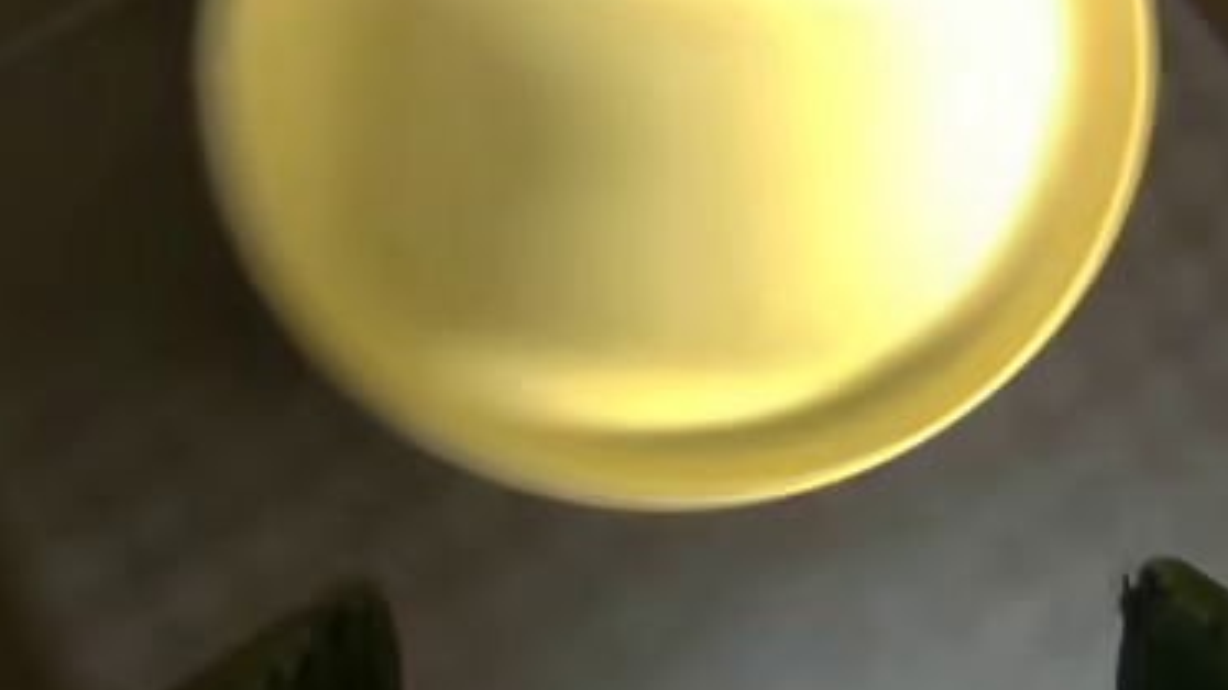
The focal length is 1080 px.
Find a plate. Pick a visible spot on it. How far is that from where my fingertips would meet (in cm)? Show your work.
Where the fingertips would meet: pixel (730, 626), depth ~ 9.5 cm
Plate: pixel (671, 61), depth ~ 22.8 cm
Ahead = object depth - fingertip depth = 22.8 - 9.5 = 13.3 cm
Right of the fingertips ~ -1.4 cm
Down from the fingertips ~ -7.3 cm
Distance = sqrt(ahead**2 + right**2 + down**2) = sqrt(13.3**2 + (-1.4)**2 + (-7.3)**2) = 15.2 cm
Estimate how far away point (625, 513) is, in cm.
21.8
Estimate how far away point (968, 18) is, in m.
0.23
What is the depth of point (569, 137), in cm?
22.5
